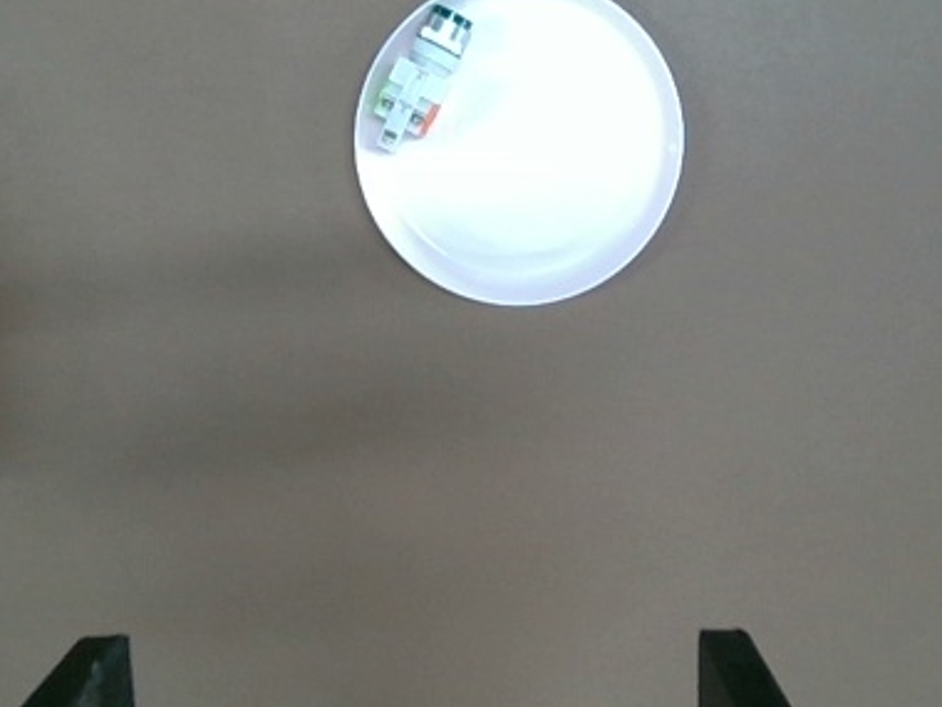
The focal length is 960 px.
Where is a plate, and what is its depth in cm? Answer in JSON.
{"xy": [536, 187], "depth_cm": 55.9}
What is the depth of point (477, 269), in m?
0.567
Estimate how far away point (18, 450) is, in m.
0.603
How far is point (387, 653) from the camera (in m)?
0.622
